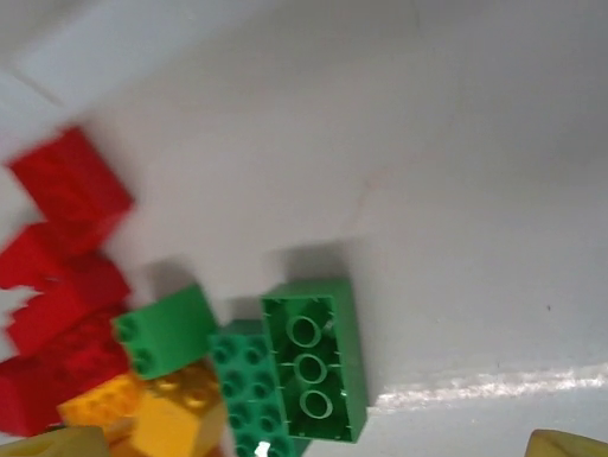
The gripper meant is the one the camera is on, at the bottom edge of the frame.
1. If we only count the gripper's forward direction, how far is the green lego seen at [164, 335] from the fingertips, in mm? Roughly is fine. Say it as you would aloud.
One hundred seven millimetres.
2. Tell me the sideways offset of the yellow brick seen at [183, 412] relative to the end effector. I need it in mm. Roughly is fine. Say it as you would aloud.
Left by fifty-nine millimetres.
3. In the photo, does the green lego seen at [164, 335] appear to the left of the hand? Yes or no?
Yes.
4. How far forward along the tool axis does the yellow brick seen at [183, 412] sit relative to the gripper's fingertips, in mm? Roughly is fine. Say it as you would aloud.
Eighty-nine millimetres.
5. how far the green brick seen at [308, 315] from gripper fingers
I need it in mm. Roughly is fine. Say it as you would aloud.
Eighty-nine millimetres.
